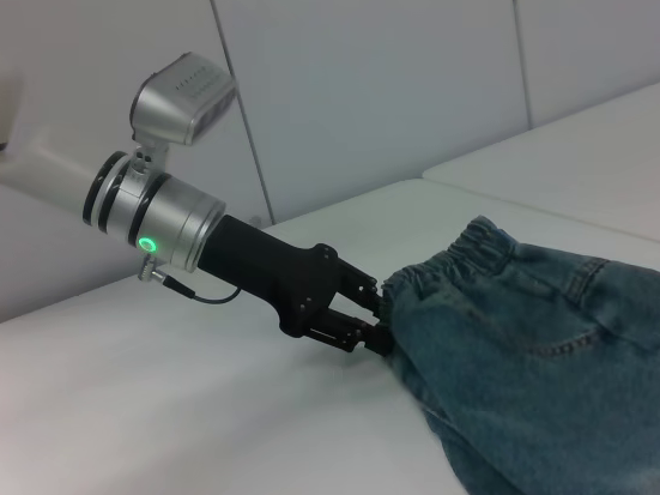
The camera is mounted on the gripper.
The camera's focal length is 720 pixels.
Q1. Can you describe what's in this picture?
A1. A silver robot arm with a black two-fingered gripper reaches in from the left and holds the edge of a blue denim garment with a gathered elastic band. The garment lies on a plain white surface, with pale panels behind it. A small green ring glows on the arm, and a boxy silver device is mounted on top.

Q2. Any idea how far the point at (x=530, y=34) is from the point at (x=288, y=145) (centimetres)? Write numbers in words.
A2. thirty-six centimetres

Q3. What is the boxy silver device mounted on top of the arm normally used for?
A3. It looks like a camera or sensor, which would normally be used to let the robot see what it is working on.

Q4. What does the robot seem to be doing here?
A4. Gripping or handling a piece of clothing

Q5. Length of the straight line joining the white wall panel @ (x=381, y=58) and the point at (x=422, y=219) (centimetres)? Write numbers in words.
A5. twenty-three centimetres

Q6. What's the straight distance from the point at (x=25, y=366) over to the point at (x=400, y=181) (centimetres)? Write numbers in words.
A6. forty-nine centimetres

